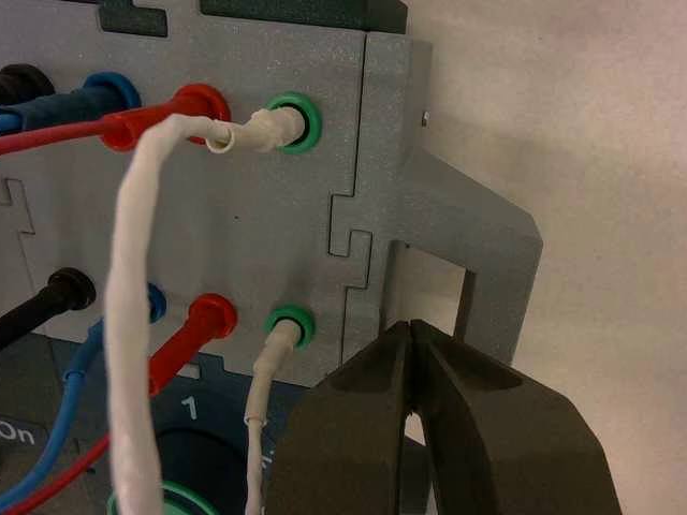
| estimated depth of the surface at (232, 367) | 142 millimetres |
| estimated depth of the grey handle at (490, 251) | 106 millimetres |
| estimated depth of the surface at (598, 82) | 105 millimetres |
